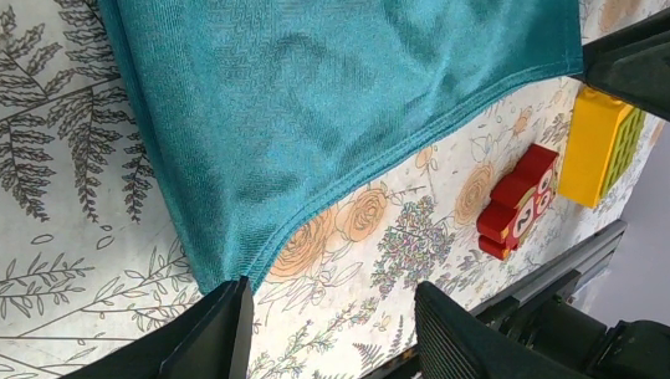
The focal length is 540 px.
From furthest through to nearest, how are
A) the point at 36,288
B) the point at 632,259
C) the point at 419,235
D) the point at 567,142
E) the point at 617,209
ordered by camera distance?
the point at 632,259
the point at 617,209
the point at 567,142
the point at 419,235
the point at 36,288

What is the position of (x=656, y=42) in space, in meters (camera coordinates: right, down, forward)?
(0.149, -0.068, 0.249)

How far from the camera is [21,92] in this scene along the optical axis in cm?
11.6

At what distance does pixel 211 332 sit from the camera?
0.342 ft

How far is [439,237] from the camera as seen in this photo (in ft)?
1.011

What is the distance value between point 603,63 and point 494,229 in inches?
4.67

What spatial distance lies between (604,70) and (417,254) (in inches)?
5.13

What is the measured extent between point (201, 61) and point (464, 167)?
18.9 cm

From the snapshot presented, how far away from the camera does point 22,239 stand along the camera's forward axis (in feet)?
0.421

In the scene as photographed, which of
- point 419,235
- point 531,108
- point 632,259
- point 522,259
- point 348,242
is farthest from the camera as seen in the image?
point 632,259

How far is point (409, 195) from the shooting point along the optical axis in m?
0.261

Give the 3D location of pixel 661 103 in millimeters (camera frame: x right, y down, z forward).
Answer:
(158, -41, 258)

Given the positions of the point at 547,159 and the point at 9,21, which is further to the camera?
the point at 547,159

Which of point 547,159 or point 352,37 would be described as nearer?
point 352,37

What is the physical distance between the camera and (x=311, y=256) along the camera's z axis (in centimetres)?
22.1

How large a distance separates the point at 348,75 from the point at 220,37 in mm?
56

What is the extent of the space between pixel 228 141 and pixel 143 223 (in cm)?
3.4

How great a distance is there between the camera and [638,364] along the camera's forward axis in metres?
0.469

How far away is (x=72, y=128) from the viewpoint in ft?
0.417

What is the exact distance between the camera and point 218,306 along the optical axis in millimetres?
117

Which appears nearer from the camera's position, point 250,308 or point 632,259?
point 250,308

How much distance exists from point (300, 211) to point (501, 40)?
0.135 m

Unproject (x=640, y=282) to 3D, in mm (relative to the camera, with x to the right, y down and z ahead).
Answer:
(457, 139, 785)
